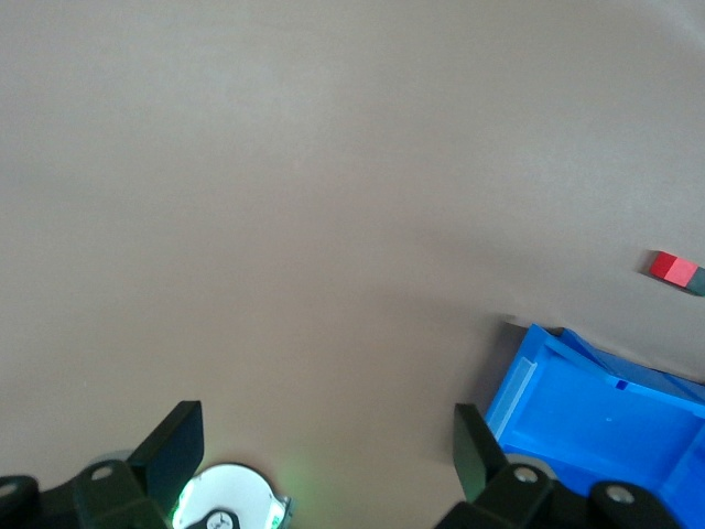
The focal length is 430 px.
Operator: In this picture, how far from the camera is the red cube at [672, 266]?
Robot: 23.3 inches
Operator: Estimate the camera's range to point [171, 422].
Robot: 5.2 inches
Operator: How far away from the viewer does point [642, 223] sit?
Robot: 23.5 inches
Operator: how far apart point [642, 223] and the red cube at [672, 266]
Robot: 2.8 inches
